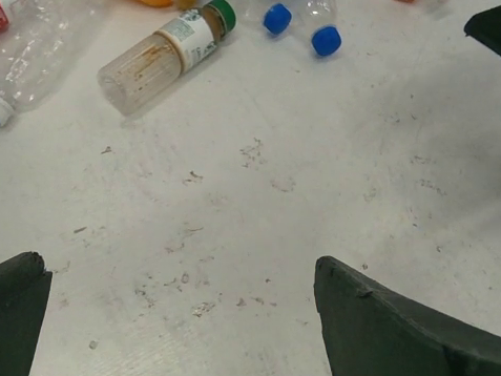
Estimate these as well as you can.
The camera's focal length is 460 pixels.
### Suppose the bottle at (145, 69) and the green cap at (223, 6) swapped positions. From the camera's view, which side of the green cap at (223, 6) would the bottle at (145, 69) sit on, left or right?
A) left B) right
B) right

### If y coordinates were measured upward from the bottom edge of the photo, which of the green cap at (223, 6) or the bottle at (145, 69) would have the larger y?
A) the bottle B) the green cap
B) the green cap

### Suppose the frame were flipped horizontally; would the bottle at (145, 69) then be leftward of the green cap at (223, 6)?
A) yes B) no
B) no

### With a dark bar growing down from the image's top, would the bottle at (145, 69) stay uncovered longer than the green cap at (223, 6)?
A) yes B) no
A) yes

